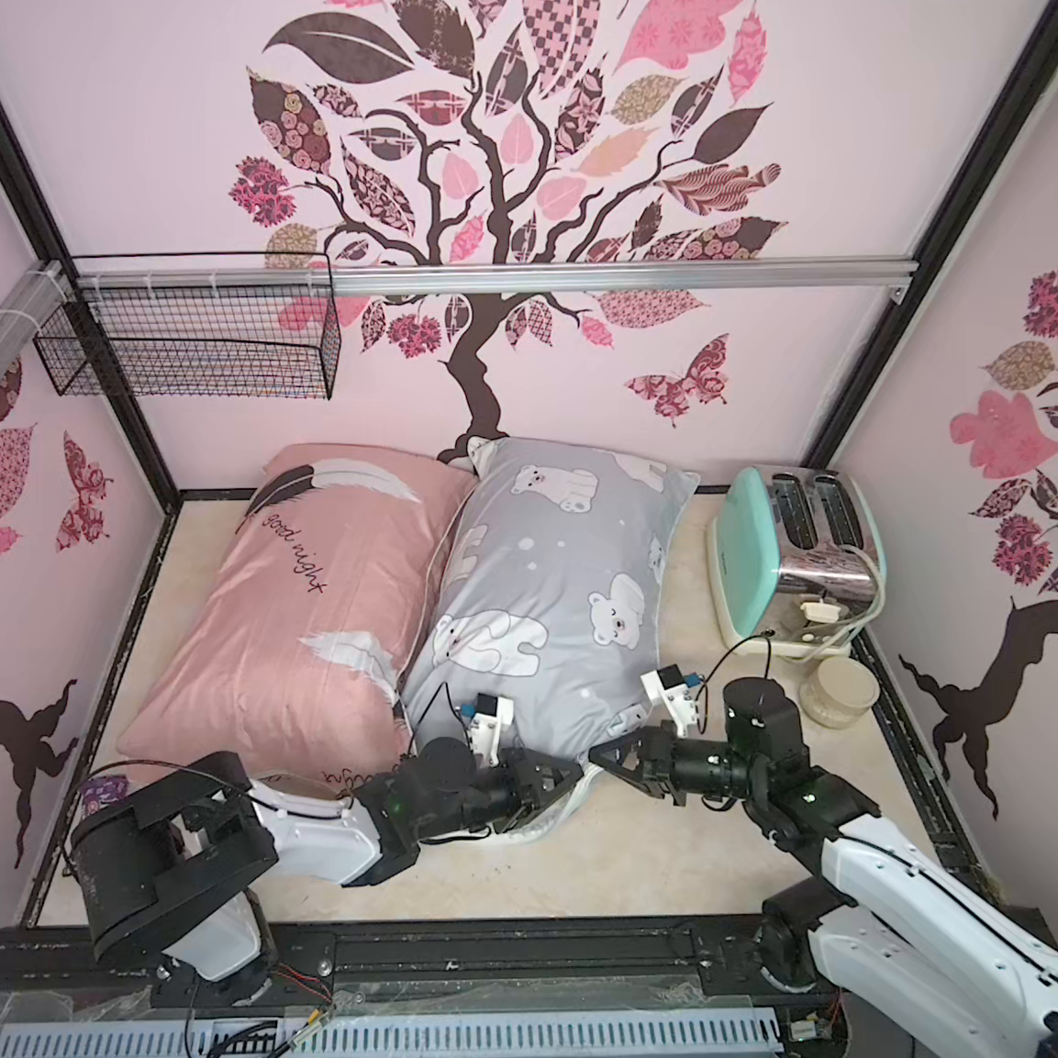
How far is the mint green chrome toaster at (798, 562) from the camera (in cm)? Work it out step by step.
Actual size ~ 24.9 cm
Opposite edges: (709, 562), (886, 562)
Size in the image = 886 - 709 = 177 px
Focal length ~ 670 px
Depth = focal length * actual size / size in the image = 670 * 24.9 / 177 = 94.3 cm
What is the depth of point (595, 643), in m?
0.843
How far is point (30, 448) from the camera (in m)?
0.878
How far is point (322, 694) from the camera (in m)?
0.815
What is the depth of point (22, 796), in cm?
85.5
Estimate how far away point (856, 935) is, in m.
0.615
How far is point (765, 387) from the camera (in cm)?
114.9
